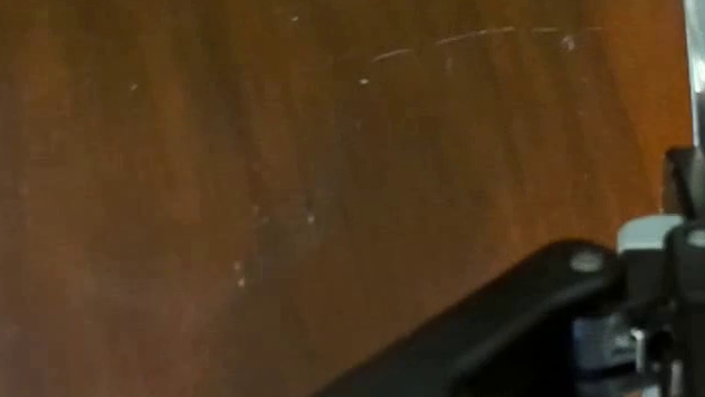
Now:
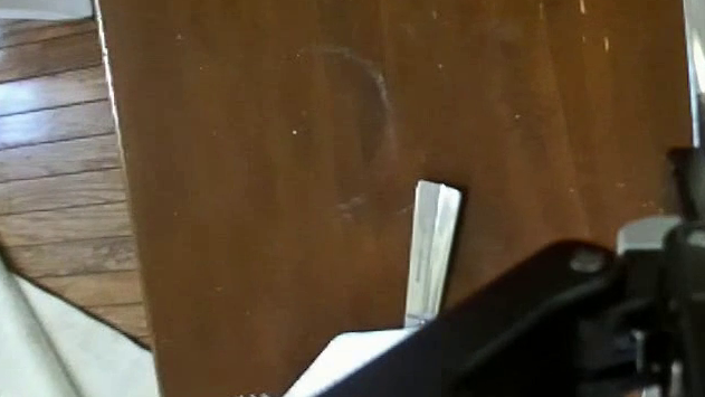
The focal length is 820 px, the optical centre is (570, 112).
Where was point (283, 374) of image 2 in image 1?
out of view
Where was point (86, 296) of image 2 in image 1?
out of view
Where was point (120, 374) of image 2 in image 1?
out of view
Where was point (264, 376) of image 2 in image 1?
out of view
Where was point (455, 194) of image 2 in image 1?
out of view
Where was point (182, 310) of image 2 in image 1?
out of view
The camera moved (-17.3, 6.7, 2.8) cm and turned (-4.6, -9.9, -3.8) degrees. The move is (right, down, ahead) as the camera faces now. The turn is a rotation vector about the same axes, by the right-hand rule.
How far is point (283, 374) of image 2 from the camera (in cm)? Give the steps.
Match in image 1: out of view, so can't triangulate
Depth by eye ≈ 34.7 cm
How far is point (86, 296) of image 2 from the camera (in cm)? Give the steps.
Match in image 1: out of view, so can't triangulate
Depth by eye ≈ 138.1 cm
